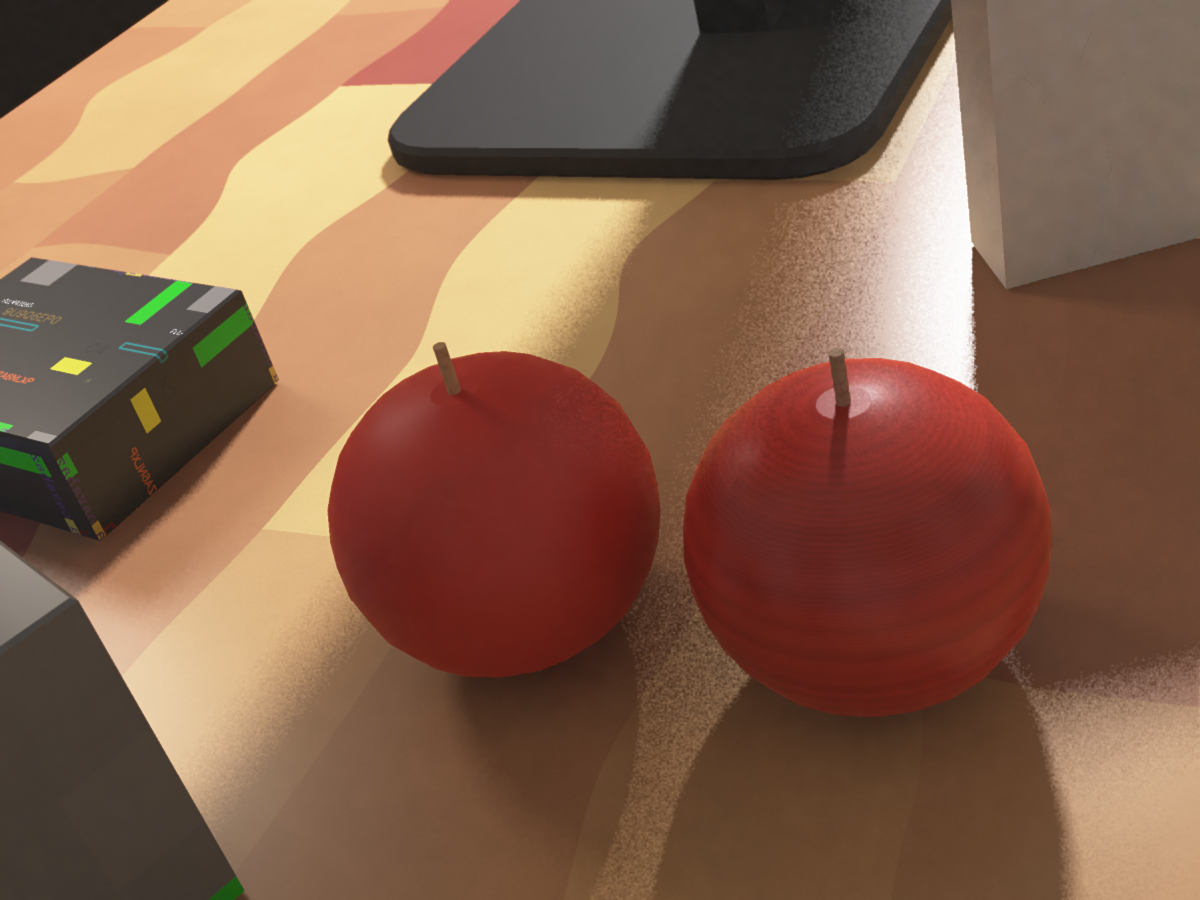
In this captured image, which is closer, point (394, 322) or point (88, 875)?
point (88, 875)

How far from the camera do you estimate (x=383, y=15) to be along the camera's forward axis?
0.630 metres

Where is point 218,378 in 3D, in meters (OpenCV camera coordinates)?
(-0.099, -0.019, 0.395)

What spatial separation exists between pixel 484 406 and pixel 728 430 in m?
0.045

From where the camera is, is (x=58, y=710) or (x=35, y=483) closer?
(x=58, y=710)

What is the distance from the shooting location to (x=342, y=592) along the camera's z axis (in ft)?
1.105

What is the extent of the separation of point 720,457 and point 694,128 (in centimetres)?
22.3

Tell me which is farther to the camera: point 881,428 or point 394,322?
point 394,322

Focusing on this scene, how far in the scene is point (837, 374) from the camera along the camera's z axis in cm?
24.8

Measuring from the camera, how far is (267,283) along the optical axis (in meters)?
0.462

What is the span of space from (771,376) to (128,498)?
161 mm

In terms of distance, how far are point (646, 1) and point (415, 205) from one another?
13.3 cm

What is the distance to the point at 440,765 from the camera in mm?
289

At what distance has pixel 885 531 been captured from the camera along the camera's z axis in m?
0.239

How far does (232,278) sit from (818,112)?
0.608ft

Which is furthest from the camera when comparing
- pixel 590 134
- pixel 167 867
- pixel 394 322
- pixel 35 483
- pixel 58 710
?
pixel 590 134

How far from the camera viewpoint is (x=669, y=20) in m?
0.532

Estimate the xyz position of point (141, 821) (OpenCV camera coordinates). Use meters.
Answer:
(-0.076, 0.062, 0.253)

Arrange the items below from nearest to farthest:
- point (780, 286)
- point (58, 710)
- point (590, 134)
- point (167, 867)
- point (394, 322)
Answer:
1. point (58, 710)
2. point (167, 867)
3. point (780, 286)
4. point (394, 322)
5. point (590, 134)

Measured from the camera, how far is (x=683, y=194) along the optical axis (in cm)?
45.0

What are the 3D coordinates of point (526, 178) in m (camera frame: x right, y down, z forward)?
(-0.023, -0.086, 0.481)

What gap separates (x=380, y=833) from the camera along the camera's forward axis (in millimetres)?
279

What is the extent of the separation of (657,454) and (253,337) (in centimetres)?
12.1
